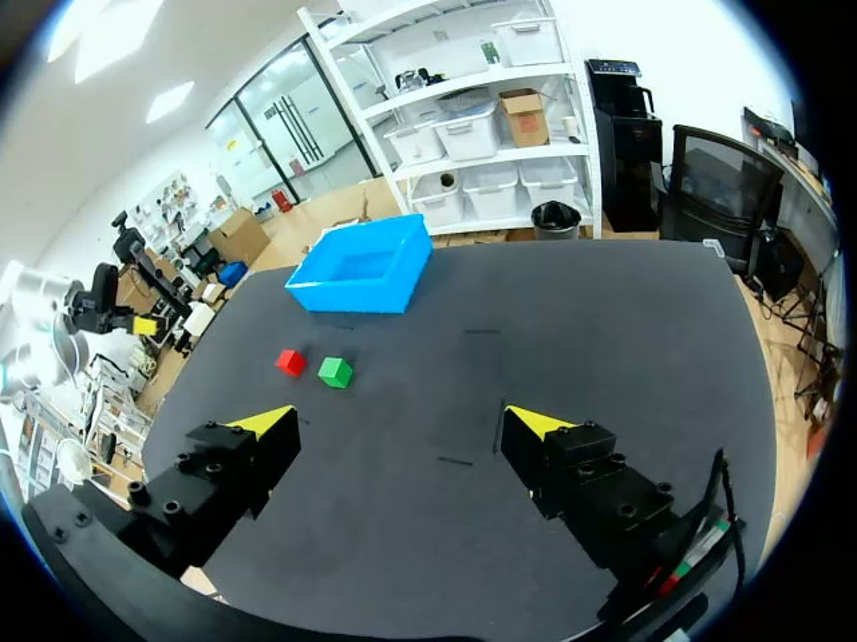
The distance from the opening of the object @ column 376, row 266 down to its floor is 68 millimeters.
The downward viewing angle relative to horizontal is 45°.
